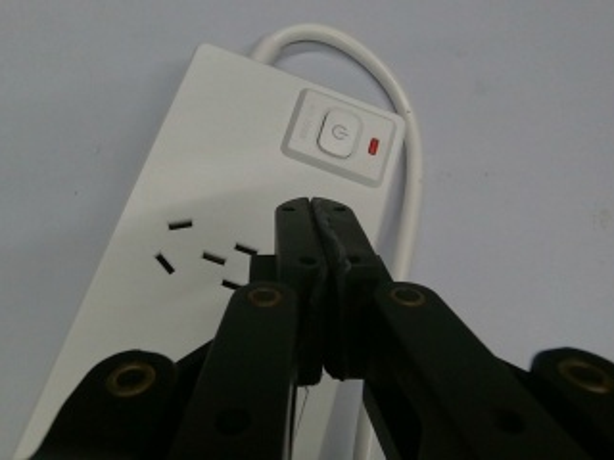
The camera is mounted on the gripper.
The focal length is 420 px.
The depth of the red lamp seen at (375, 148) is 0.154 m.
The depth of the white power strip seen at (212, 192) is 0.140 m.
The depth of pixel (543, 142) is 0.202 m.
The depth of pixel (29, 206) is 0.150 m.
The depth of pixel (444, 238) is 0.180 m.
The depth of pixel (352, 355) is 0.080 m.
